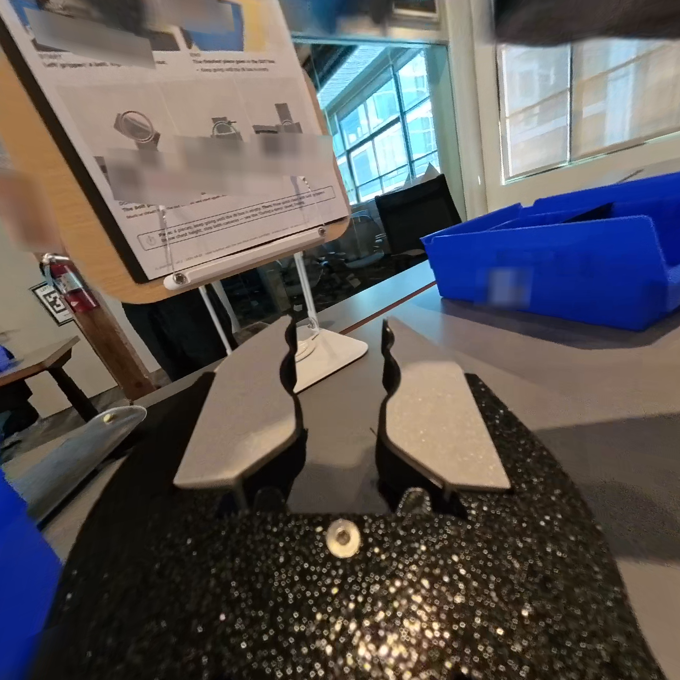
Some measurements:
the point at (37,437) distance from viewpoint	256.2 cm.
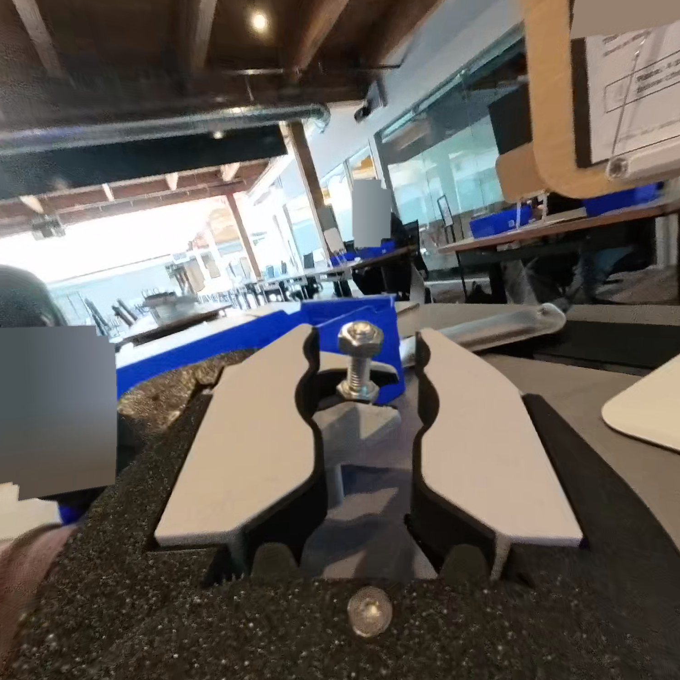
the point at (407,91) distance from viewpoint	502.7 cm.
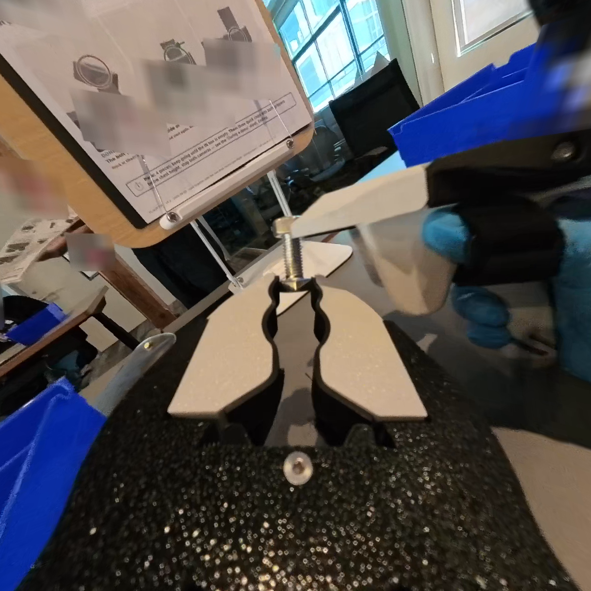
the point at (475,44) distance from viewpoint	292.5 cm.
